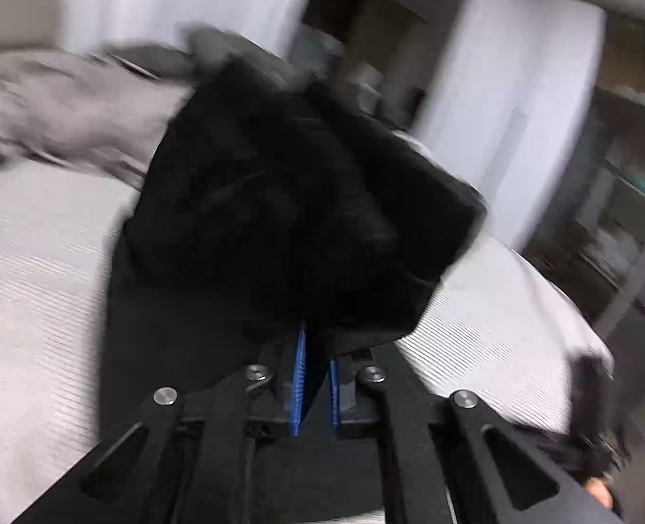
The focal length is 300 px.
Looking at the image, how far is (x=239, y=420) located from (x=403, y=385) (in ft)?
0.141

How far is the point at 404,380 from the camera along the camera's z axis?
0.075 metres

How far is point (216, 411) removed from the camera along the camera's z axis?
63 mm

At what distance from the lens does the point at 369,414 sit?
67 millimetres

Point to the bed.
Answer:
(24, 273)

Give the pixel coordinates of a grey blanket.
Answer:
(48, 99)

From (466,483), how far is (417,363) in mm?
375

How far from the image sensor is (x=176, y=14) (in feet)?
3.599

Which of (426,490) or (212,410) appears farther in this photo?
(212,410)

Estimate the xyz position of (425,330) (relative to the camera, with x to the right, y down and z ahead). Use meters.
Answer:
(0.173, 0.117, 0.470)

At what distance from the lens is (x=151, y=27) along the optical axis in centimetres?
109.0

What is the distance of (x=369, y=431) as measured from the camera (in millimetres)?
65

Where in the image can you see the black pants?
(307, 205)

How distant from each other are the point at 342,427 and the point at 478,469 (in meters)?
0.034

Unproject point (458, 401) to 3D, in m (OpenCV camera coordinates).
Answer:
(0.035, 0.037, 0.065)

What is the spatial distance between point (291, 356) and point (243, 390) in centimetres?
1.9

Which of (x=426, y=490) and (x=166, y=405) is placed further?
(x=166, y=405)

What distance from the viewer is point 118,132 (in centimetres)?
50.6

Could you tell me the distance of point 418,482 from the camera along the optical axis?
0.137ft
